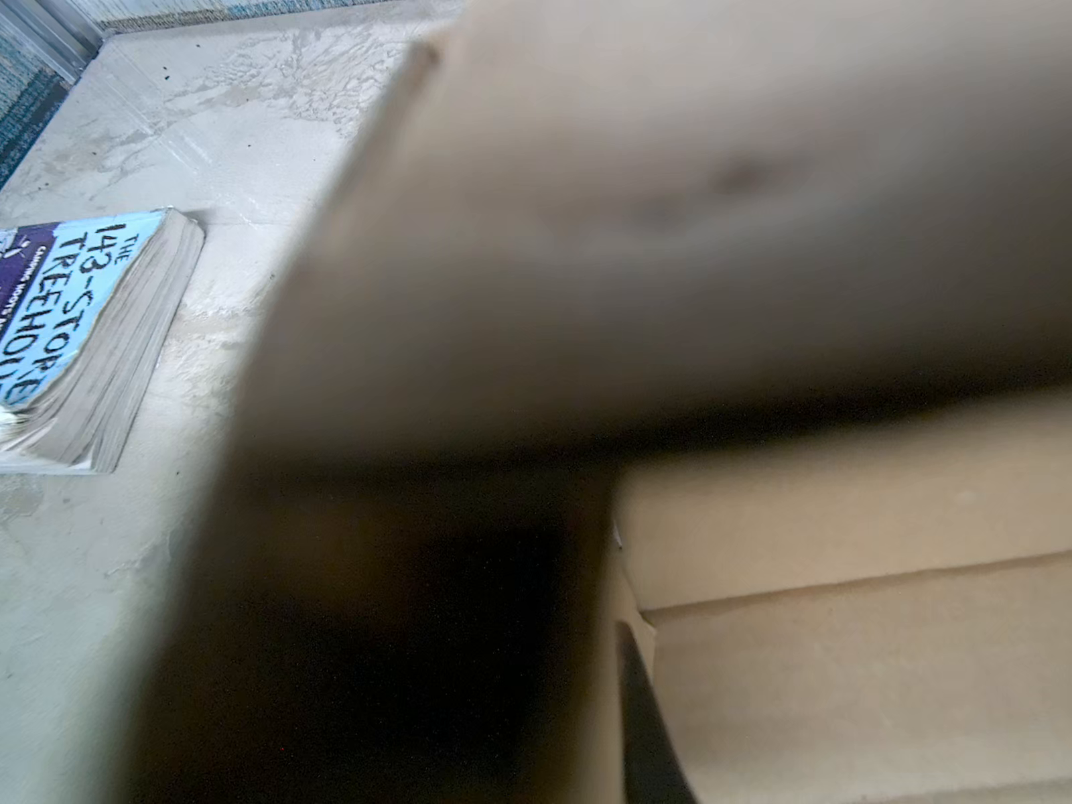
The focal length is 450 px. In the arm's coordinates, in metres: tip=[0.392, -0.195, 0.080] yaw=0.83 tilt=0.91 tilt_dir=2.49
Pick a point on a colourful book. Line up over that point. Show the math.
Colourful book: pixel (70, 333)
Where the gripper would land: (612, 635)
Error right in the picture ≈ -0.240 m
Error up in the picture ≈ 0.115 m
Picture right, in the arm's axes = (cos(yaw), sin(yaw)) = (cos(0.83), sin(0.83)) = (0.675, 0.738)
Picture up, in the arm's axes = (-sin(yaw), cos(yaw)) = (-0.738, 0.675)
Move = error right * picture right + error up * picture up = -0.240 * (0.675, 0.738) + 0.115 * (-0.738, 0.675) = (-0.247, -0.099) m
New position = tip + move = (0.392, -0.195) + (-0.247, -0.099) = (0.145, -0.294) m
Length of the move = sqrt((-0.247)^2 + (-0.099)^2) = 0.266 m
Lined up before the move (within 0.02 m)? 0.266 >= 0.02, so no
